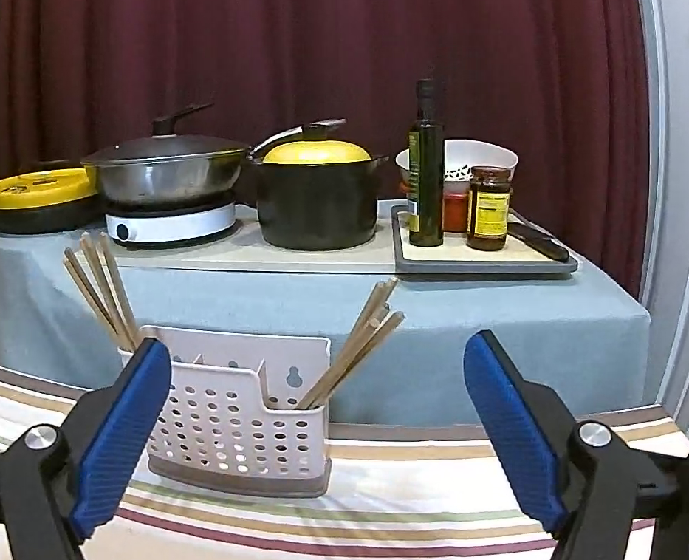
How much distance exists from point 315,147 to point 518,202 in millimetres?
570

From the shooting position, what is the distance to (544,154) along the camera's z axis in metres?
0.987

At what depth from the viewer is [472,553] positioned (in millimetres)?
325

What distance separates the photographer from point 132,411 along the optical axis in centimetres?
9.3

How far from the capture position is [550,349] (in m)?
0.583

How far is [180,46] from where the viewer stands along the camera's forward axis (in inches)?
40.04

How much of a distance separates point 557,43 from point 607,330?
0.715 m

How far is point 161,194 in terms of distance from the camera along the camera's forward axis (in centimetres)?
69.7

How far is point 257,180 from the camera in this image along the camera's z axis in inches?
30.37

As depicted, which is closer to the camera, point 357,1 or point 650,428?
point 650,428

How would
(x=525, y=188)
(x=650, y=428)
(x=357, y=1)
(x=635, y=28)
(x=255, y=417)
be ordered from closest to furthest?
(x=255, y=417) < (x=650, y=428) < (x=635, y=28) < (x=357, y=1) < (x=525, y=188)

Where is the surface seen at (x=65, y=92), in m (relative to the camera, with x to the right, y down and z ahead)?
(-0.787, -0.509, 1.021)

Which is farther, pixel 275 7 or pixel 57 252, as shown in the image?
pixel 275 7

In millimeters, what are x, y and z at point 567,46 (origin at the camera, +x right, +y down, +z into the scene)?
(526, -516, 853)

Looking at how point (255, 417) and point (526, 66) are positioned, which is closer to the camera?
point (255, 417)

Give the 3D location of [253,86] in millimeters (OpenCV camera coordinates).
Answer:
(-221, -473, 1025)

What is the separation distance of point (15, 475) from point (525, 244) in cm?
77.7

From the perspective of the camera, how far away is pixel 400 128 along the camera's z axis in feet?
3.382

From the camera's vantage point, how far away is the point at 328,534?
0.356m

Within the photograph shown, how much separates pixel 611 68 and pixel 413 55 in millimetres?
464

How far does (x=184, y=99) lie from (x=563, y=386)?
1.076 meters

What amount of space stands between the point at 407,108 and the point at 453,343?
25.27 inches

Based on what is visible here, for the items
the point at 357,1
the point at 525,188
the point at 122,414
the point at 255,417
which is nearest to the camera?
the point at 122,414
